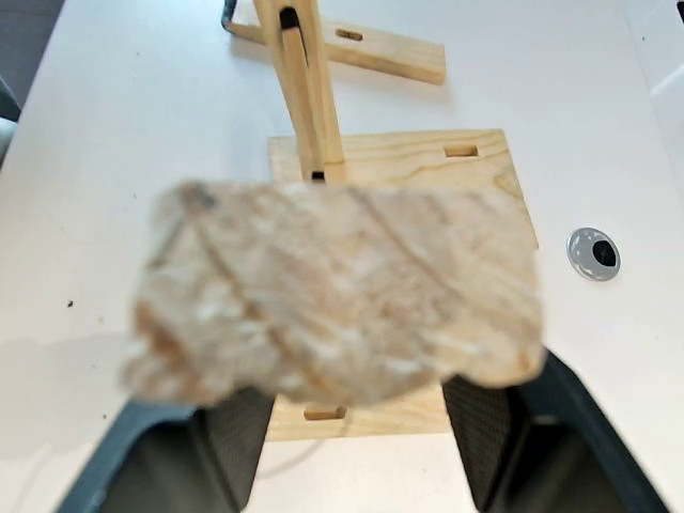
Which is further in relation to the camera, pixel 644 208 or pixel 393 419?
pixel 644 208

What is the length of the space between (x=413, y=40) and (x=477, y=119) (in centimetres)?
11.0

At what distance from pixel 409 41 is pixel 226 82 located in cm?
20.1

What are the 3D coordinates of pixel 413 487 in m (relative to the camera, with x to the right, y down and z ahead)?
(0.051, 0.170, 0.255)

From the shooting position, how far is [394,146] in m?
0.309

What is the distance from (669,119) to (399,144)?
39.6cm

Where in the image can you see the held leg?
[343, 292]

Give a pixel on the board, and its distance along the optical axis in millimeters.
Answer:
(389, 160), 304 millimeters

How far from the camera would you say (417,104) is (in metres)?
0.358

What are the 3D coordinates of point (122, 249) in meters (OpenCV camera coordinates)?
(-0.189, -0.018, 0.271)

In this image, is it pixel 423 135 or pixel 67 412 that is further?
pixel 423 135

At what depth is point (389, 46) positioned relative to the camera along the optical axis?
34.8 centimetres

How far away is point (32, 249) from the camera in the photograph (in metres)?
0.261

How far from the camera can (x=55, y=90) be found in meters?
0.300

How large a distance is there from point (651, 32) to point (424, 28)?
372 mm

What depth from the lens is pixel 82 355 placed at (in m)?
0.247

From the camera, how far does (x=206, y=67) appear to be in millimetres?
330

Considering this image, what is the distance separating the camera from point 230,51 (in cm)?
33.9

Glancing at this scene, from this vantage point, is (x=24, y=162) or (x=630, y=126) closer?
(x=24, y=162)
